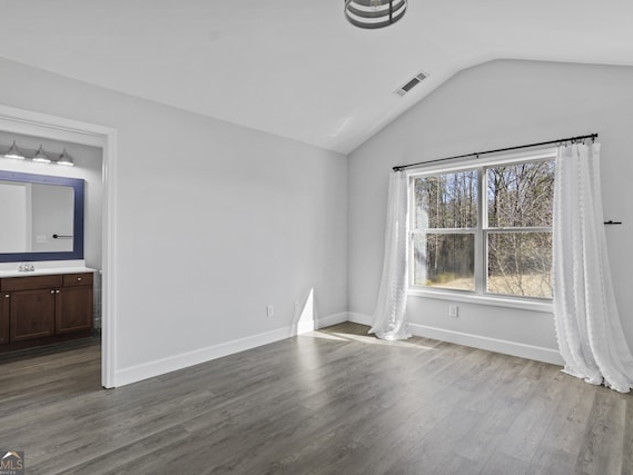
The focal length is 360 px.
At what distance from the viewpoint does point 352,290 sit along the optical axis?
5.34m

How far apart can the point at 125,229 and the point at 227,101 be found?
155 cm

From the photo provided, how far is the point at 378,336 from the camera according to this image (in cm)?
456

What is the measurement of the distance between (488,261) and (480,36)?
2321 millimetres

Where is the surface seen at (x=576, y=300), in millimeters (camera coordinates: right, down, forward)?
(2355, 574, 3320)

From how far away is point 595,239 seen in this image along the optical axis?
10.7 ft

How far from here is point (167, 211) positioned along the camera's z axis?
10.9 feet

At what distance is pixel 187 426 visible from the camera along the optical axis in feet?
7.86

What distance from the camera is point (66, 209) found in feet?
15.3

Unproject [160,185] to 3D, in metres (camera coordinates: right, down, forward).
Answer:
(-1.43, -0.48, 3.28)

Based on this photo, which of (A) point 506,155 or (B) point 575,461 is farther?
(A) point 506,155

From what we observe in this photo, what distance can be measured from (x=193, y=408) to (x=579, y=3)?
3.80 meters

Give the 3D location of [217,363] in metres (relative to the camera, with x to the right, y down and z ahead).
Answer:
(-0.99, 1.26, 3.60)

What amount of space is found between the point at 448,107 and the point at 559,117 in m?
1.15

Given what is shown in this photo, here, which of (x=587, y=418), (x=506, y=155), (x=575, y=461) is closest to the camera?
(x=575, y=461)

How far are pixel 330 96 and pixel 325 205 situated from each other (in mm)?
1530

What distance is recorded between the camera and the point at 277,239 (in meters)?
4.38

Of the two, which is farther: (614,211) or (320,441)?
(614,211)

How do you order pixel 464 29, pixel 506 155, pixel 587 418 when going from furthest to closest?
pixel 506 155
pixel 464 29
pixel 587 418

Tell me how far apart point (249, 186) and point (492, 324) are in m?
3.09

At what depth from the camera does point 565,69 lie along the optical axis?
3.55 metres

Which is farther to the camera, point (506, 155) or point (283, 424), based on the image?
point (506, 155)

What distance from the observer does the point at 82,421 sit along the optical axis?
8.00 feet
